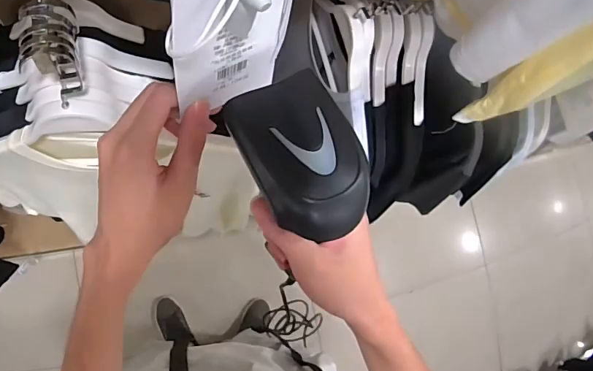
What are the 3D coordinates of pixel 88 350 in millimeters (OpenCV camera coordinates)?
(-163, 137, 318)

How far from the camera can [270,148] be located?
256 mm

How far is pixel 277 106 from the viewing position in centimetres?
26.1

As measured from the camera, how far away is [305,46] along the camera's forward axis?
2.615 ft

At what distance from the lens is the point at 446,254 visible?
5.961 feet

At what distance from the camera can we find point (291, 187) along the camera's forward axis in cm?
26.0

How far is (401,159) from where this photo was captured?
728 mm

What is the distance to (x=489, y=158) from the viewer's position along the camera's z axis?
0.847 m

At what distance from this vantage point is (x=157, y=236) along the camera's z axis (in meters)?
0.299

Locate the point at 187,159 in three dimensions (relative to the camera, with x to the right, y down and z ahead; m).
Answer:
(-0.072, -0.017, 0.290)

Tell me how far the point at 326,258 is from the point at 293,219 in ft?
0.166

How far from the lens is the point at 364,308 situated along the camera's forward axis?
1.049ft

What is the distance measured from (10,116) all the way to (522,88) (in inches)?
21.24

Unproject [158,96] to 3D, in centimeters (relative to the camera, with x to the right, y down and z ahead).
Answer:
(-8.5, -5.6, 26.6)
